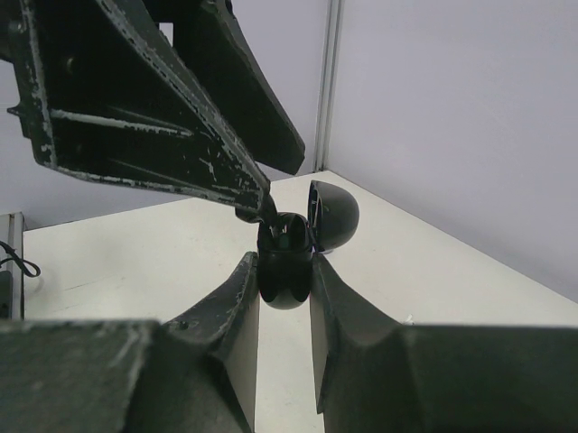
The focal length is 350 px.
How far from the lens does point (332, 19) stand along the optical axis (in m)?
0.85

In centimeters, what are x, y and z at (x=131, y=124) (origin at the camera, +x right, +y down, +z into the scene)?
(-5.8, -3.4, 12.7)

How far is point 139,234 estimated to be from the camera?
635 mm

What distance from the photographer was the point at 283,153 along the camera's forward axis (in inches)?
6.85

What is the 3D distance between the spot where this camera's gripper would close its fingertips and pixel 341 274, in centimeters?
43.0

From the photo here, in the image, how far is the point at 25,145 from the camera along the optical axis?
63.8 centimetres

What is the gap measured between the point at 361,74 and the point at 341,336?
0.86 meters

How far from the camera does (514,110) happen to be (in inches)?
22.47

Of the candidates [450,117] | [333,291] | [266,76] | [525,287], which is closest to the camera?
[333,291]

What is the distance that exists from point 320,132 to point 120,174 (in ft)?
2.92

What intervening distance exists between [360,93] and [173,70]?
2.625 feet

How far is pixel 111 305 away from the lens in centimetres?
47.5

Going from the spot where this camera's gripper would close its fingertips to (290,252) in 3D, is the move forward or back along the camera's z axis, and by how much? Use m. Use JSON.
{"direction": "back", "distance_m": 0.028}

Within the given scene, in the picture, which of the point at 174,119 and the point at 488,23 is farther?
the point at 488,23

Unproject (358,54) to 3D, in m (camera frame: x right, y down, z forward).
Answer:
(0.161, -0.388, 0.823)

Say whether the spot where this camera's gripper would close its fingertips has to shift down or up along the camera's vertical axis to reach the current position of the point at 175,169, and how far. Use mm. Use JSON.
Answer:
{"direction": "up", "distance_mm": 36}

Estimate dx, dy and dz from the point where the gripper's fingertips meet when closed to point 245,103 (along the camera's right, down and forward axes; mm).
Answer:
(-20, -73, 19)

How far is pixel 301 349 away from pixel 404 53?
62.1cm

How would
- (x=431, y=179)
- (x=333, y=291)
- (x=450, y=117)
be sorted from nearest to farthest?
(x=333, y=291) → (x=450, y=117) → (x=431, y=179)

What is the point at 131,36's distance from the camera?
0.361 feet

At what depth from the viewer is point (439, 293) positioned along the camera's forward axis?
538mm

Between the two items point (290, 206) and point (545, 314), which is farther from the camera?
point (290, 206)

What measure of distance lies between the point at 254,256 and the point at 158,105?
6.5cm

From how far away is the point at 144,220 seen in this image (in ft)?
2.22

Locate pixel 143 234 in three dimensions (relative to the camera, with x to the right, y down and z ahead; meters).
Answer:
(-0.266, 0.029, 0.632)

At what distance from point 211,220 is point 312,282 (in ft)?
1.91
